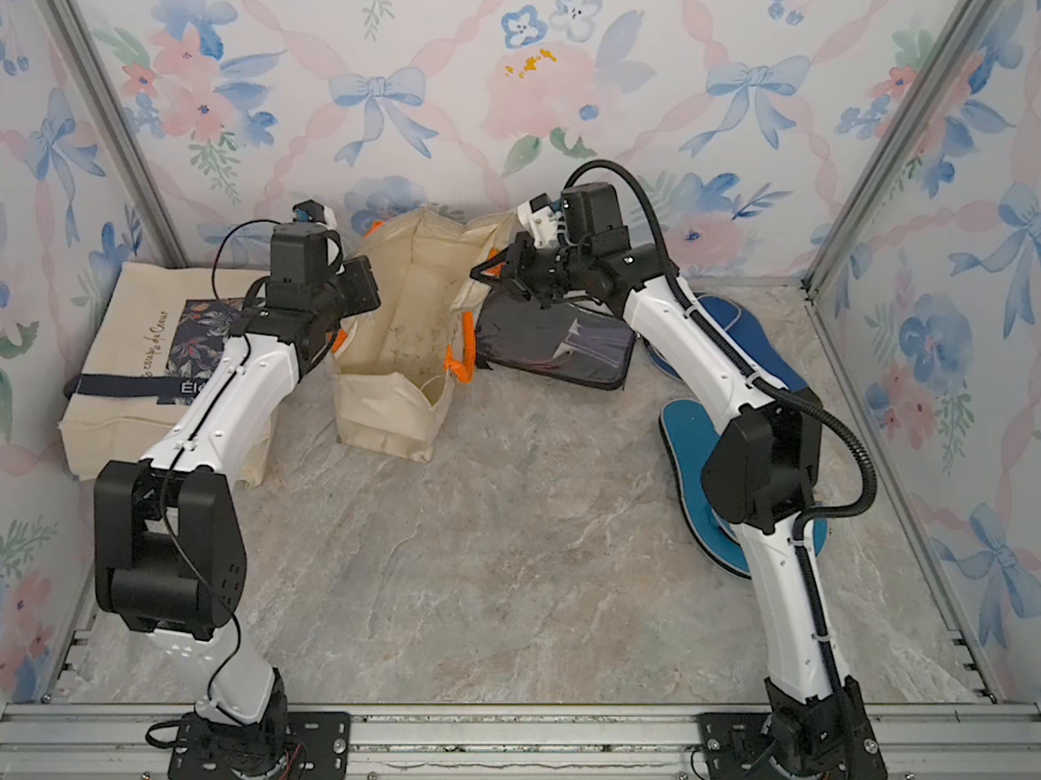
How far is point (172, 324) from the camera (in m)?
0.997
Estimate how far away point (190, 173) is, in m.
1.079
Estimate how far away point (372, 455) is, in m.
1.005
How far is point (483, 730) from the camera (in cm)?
77.6
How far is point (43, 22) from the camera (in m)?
0.850
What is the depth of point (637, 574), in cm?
88.7
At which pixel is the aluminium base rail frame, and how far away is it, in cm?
(488, 776), 74.8 cm
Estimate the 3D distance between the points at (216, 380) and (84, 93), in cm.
61.9
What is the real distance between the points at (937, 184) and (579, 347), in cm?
56.9
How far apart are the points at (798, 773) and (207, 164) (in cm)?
113.9
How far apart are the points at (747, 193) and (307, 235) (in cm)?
80.0
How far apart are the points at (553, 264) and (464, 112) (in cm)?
34.3
